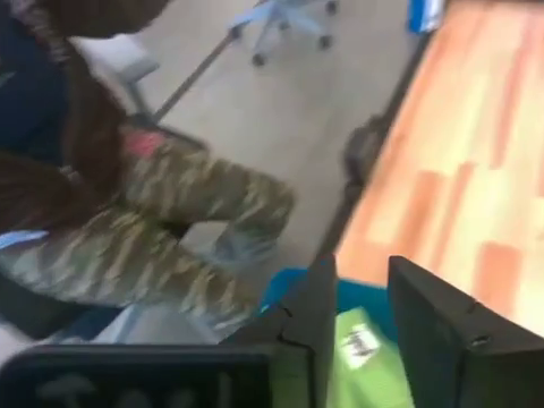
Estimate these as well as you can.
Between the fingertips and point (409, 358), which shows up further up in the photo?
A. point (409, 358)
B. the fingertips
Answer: B
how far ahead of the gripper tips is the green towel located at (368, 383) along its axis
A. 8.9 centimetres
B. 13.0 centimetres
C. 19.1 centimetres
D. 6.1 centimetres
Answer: A
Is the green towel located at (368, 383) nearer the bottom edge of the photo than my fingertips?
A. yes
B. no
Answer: A
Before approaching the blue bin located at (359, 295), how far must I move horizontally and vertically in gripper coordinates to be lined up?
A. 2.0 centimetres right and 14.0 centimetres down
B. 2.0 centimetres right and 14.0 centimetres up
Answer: A
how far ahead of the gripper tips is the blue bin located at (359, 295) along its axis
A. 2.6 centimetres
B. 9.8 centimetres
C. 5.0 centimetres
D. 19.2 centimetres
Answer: D
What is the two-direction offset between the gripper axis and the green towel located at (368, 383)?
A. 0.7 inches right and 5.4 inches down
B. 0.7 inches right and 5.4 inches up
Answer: A
